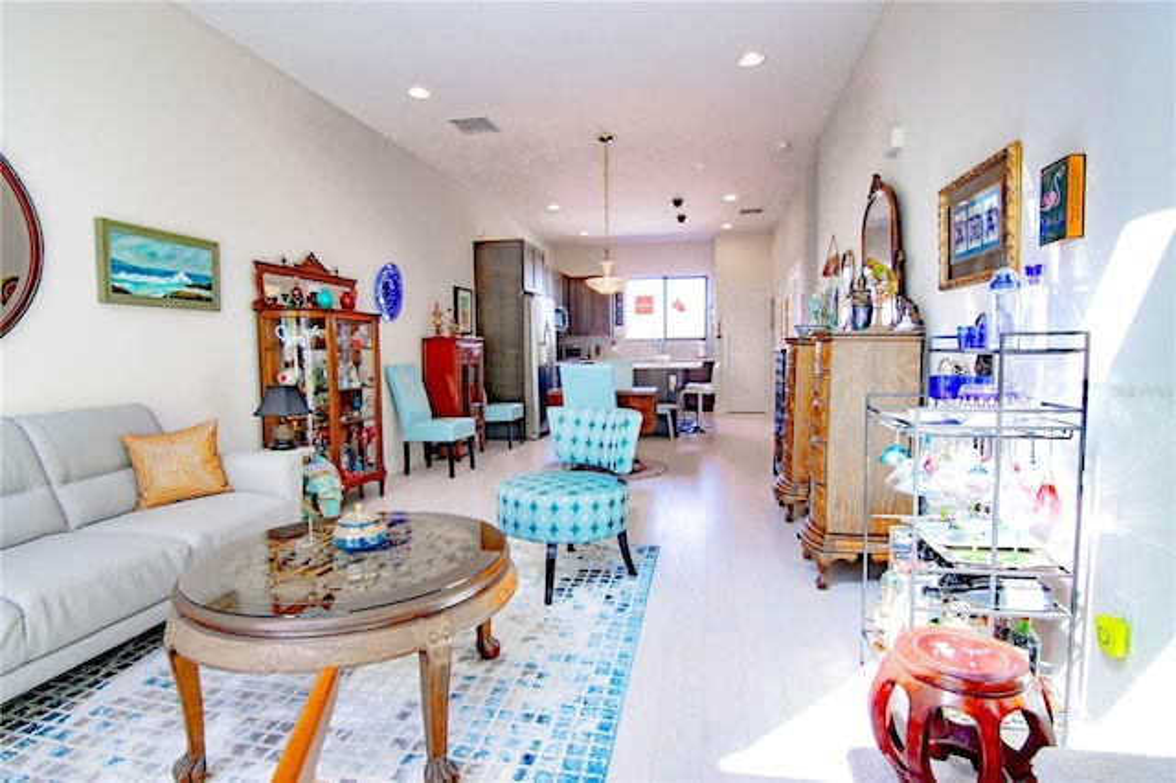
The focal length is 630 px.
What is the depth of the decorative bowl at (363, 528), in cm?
208.0
